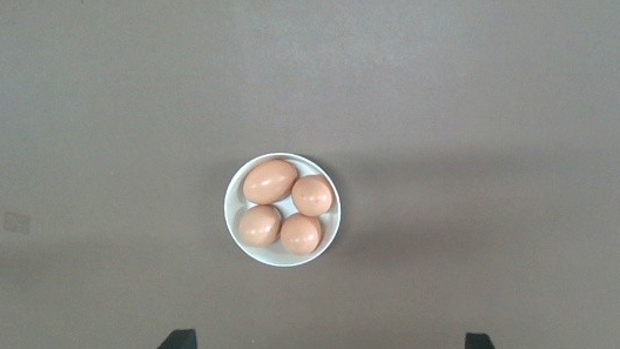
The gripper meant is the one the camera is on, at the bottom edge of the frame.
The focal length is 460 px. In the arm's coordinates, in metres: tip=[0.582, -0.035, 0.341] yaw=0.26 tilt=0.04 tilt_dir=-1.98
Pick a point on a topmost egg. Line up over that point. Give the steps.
Topmost egg: at (270, 181)
Where the gripper would land: (360, 186)
Offset right in the image: about -0.091 m
Offset up in the image: about 0.013 m
Image right, in the arm's axes = (cos(yaw), sin(yaw)) = (cos(0.26), sin(0.26)) = (0.966, 0.257)
Image up, in the arm's axes = (-sin(yaw), cos(yaw)) = (-0.257, 0.966)
Move = offset right * image right + offset up * image up = -0.091 * (0.966, 0.257) + 0.013 * (-0.257, 0.966) = (-0.091, -0.011) m
New position = tip + move = (0.582, -0.035) + (-0.091, -0.011) = (0.491, -0.046) m
Length of the move = sqrt((-0.091)^2 + (-0.011)^2) = 0.092 m
Lined up to begin with (within 0.02 m)? 0.092 >= 0.02, so no
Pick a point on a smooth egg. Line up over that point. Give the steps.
Smooth egg: at (301, 229)
Where the gripper would land: (360, 186)
Offset right in the image: about -0.059 m
Offset up in the image: about -0.036 m
Image right, in the arm's axes = (cos(yaw), sin(yaw)) = (cos(0.26), sin(0.26)) = (0.966, 0.257)
Image up, in the arm's axes = (-sin(yaw), cos(yaw)) = (-0.257, 0.966)
Move = offset right * image right + offset up * image up = -0.059 * (0.966, 0.257) + (-0.036) * (-0.257, 0.966) = (-0.048, -0.050) m
New position = tip + move = (0.582, -0.035) + (-0.048, -0.050) = (0.534, -0.085) m
Length of the move = sqrt((-0.048)^2 + (-0.050)^2) = 0.069 m
Lined up to begin with (within 0.02 m)? 0.069 >= 0.02, so no
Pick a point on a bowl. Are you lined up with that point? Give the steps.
Bowl: at (273, 255)
Where the gripper would land: (360, 186)
Offset right in the image: about -0.091 m
Offset up in the image: about -0.066 m
Image right, in the arm's axes = (cos(yaw), sin(yaw)) = (cos(0.26), sin(0.26)) = (0.966, 0.257)
Image up, in the arm's axes = (-sin(yaw), cos(yaw)) = (-0.257, 0.966)
Move = offset right * image right + offset up * image up = -0.091 * (0.966, 0.257) + (-0.066) * (-0.257, 0.966) = (-0.071, -0.087) m
New position = tip + move = (0.582, -0.035) + (-0.071, -0.087) = (0.511, -0.122) m
Length of the move = sqrt((-0.071)^2 + (-0.087)^2) = 0.112 m
Lined up (within 0.02 m)? 0.112 >= 0.02, so no
